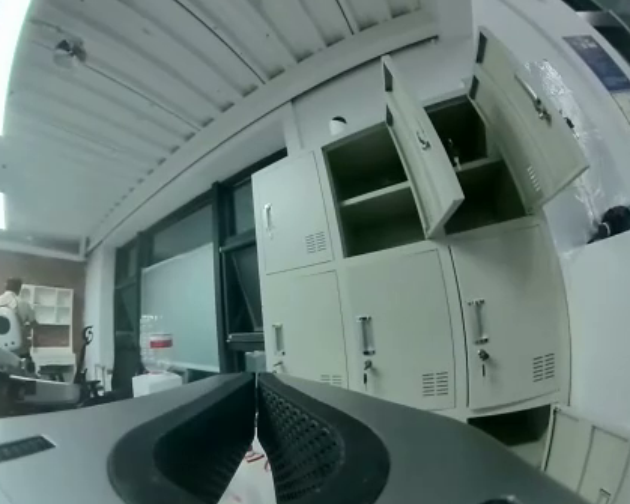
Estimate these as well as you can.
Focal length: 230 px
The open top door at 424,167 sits 20.6 in from the camera.
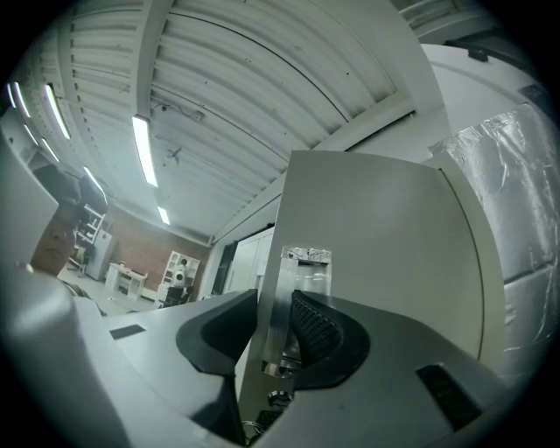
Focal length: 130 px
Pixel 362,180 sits 4.6 in from the camera.
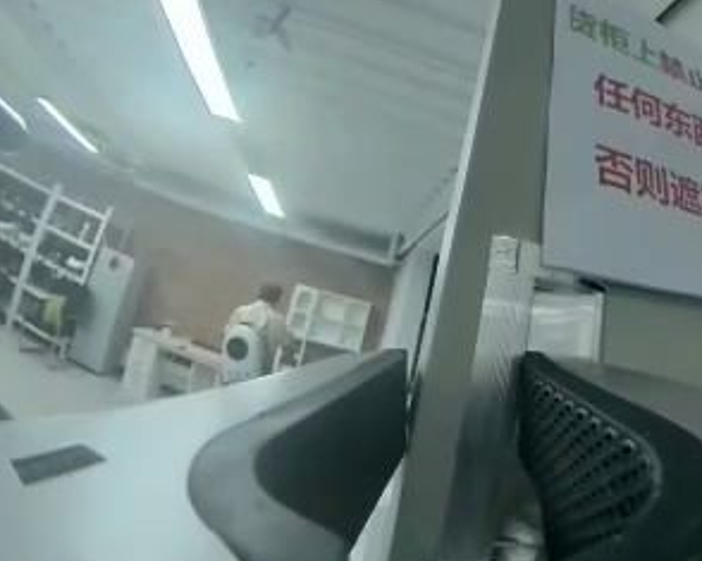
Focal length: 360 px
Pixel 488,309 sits 4.3 in from the camera.
